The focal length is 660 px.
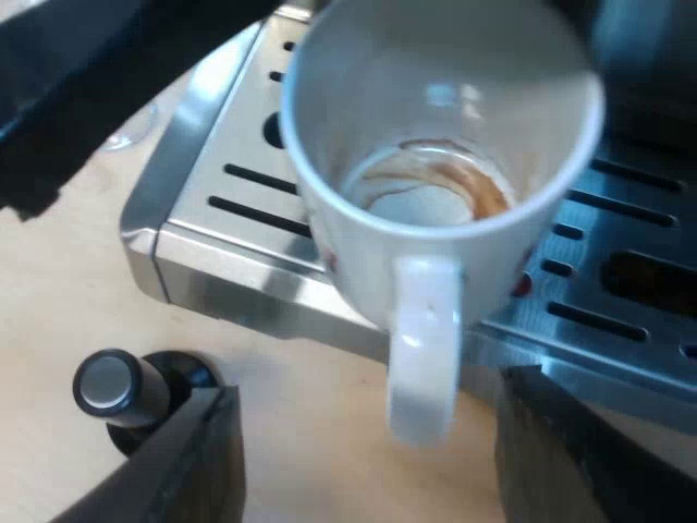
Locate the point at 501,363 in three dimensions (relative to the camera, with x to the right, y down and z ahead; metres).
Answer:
(0.052, 0.033, 0.244)

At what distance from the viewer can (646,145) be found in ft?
0.878

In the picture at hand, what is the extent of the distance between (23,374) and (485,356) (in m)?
0.209

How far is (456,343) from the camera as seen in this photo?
0.160 m

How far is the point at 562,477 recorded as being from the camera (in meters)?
0.090

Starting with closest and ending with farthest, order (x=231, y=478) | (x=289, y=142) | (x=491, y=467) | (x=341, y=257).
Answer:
(x=231, y=478), (x=289, y=142), (x=341, y=257), (x=491, y=467)

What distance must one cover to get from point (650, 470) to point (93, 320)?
28.1cm

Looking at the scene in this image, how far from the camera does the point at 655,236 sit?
0.254m

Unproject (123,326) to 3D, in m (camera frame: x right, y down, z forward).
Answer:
(-0.109, 0.024, 0.311)

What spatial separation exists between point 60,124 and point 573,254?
190 mm

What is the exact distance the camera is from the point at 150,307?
0.313 metres

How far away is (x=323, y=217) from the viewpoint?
6.76 inches

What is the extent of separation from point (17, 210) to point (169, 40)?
4.3 centimetres

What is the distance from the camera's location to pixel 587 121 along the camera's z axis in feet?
0.538

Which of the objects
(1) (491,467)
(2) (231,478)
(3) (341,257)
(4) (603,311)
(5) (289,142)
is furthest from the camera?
(1) (491,467)

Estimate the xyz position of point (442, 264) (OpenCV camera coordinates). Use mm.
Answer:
(21, -2, 165)

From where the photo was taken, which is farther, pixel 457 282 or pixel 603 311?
pixel 603 311

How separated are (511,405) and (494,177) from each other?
12.5 cm

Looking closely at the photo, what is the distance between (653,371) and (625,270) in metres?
0.039

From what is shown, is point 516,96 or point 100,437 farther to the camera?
point 100,437

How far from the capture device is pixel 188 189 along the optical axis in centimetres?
26.9

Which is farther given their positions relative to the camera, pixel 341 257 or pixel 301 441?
pixel 301 441

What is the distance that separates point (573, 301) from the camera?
246mm
